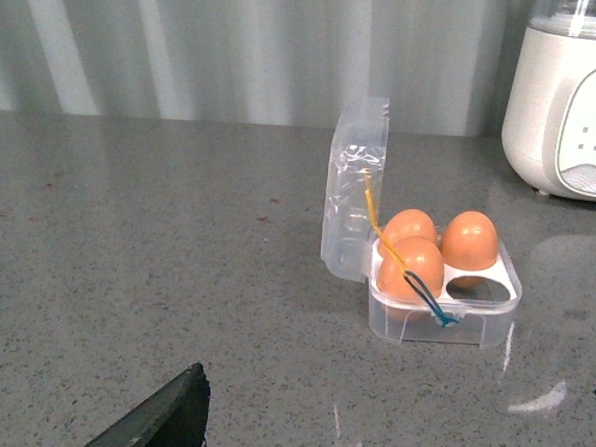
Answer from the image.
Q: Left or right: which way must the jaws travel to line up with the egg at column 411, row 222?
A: right
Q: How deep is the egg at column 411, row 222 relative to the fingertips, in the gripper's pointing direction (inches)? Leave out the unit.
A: 9.4
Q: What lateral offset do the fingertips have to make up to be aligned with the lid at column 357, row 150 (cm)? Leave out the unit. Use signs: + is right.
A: -1.0
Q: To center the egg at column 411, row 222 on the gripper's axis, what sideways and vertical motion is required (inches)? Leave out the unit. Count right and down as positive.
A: [1.1, 2.6]
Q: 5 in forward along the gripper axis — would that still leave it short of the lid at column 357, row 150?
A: Yep.
